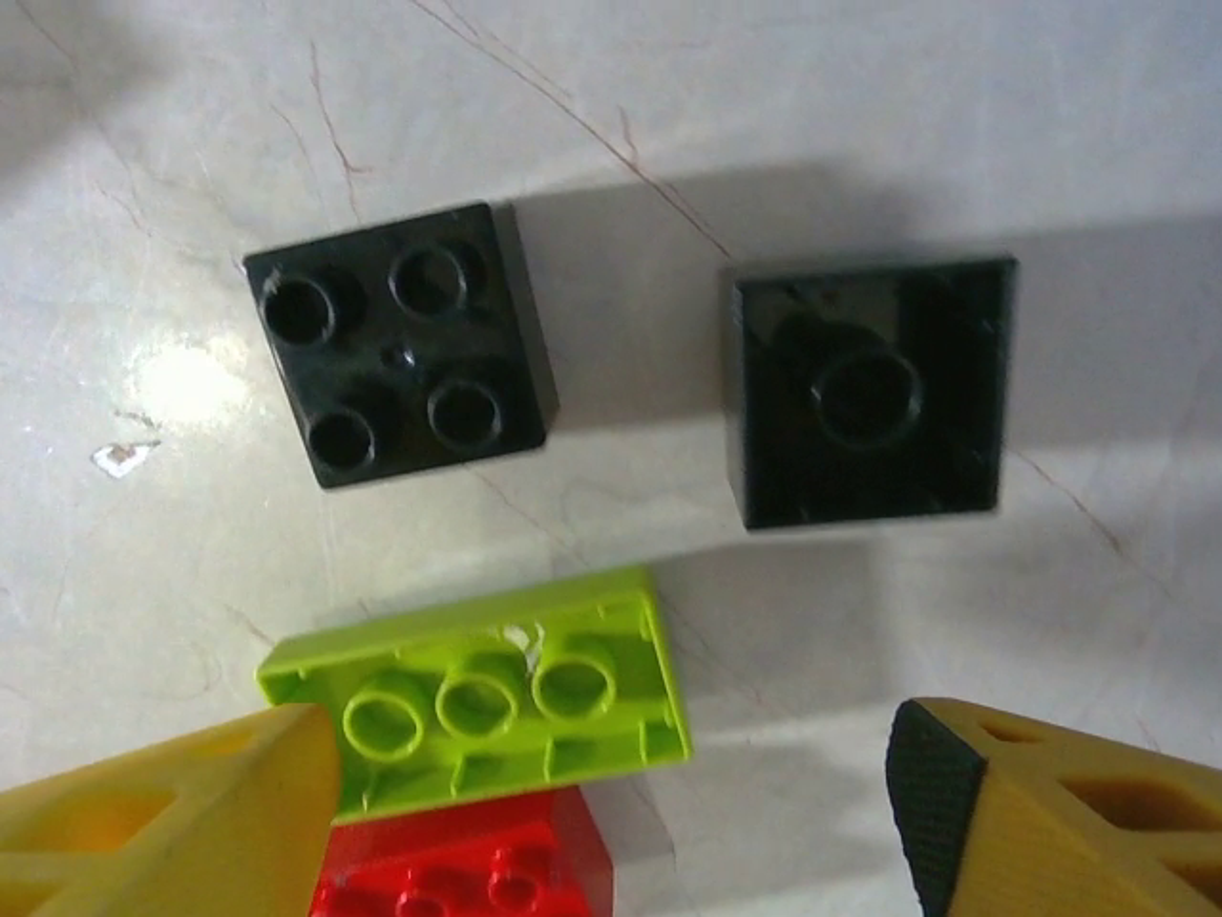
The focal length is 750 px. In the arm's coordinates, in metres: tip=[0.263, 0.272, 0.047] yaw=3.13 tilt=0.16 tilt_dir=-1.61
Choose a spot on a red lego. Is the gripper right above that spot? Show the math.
Red lego: pixel (520, 854)
Going straight down, the gripper lands at: (612, 634)
Gap right in the picture ≈ -0.016 m
Gap up in the picture ≈ -0.033 m
Picture right, in the arm's axes = (cos(yaw), sin(yaw)) = (cos(3.13), sin(3.13)) = (-1.000, 0.012)
Picture up, in the arm's axes = (-sin(yaw), cos(yaw)) = (-0.012, -1.000)
Move = gap right × picture right + gap up × picture up = -0.016 × (-1.000, 0.012) + (-0.033) × (-0.012, -1.000) = (0.016, 0.033) m
Target = tip + move = (0.263, 0.272) + (0.016, 0.033) = (0.279, 0.305) m
Length of the move = √(0.016² + 0.033²) = 0.037 m
Lined up (within 0.02 m)? 0.037 ≥ 0.02, so no
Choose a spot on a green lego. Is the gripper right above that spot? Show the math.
Green lego: pixel (531, 688)
Going straight down, the gripper lands at: (612, 634)
Gap right in the picture ≈ -0.014 m
Gap up in the picture ≈ -0.010 m
Picture right, in the arm's axes = (cos(yaw), sin(yaw)) = (cos(3.13), sin(3.13)) = (-1.000, 0.012)
Picture up, in the arm's axes = (-sin(yaw), cos(yaw)) = (-0.012, -1.000)
Move = gap right × picture right + gap up × picture up = -0.014 × (-1.000, 0.012) + (-0.010) × (-0.012, -1.000) = (0.014, 0.010) m
Target = tip + move = (0.263, 0.272) + (0.014, 0.010) = (0.277, 0.282) m
Length of the move = √(0.014² + 0.010²) = 0.017 m
Lined up (within 0.02 m)? 0.017 < 0.02, so yes
